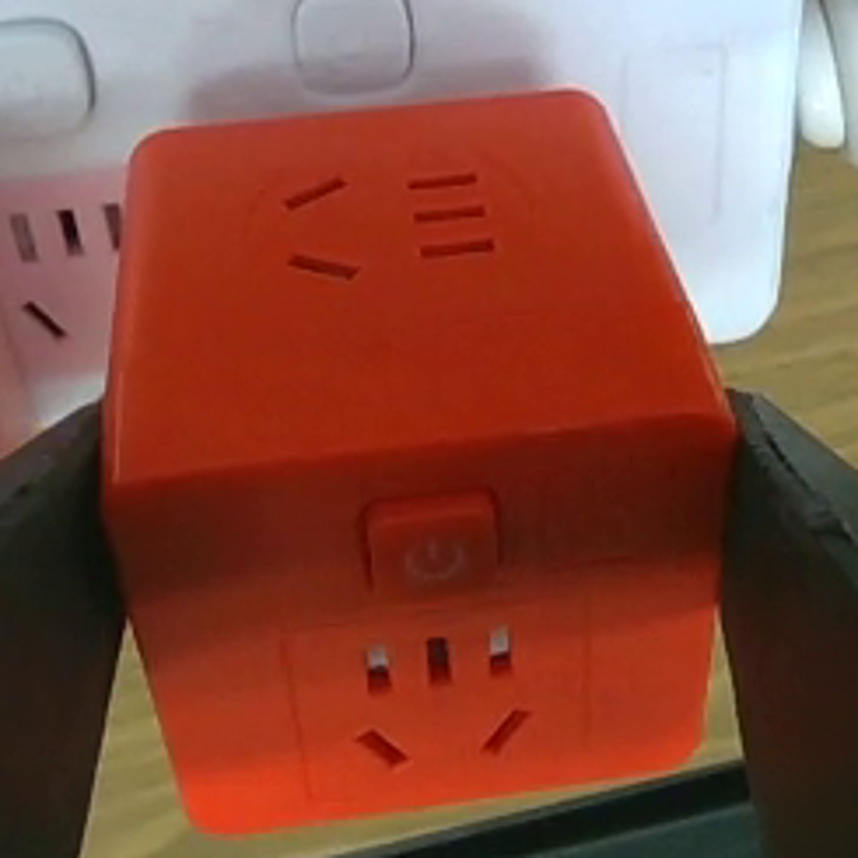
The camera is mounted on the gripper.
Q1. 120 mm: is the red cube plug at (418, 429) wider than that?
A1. No.

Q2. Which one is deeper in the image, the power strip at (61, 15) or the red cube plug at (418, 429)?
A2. power strip

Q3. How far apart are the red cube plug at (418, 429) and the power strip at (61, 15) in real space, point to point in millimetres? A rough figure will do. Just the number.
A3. 84

